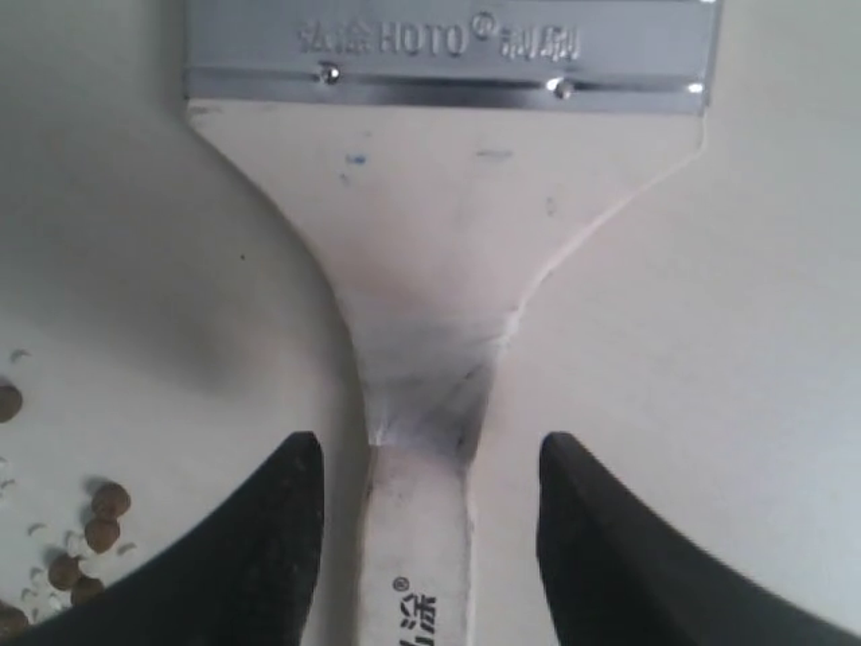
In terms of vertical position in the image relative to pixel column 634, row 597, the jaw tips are further up.
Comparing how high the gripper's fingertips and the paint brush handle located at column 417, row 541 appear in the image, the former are higher.
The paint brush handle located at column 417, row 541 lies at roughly 14.0 centimeters from the camera.
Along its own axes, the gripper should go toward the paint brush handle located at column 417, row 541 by 0.2 centimeters left and 2.5 centimeters down.
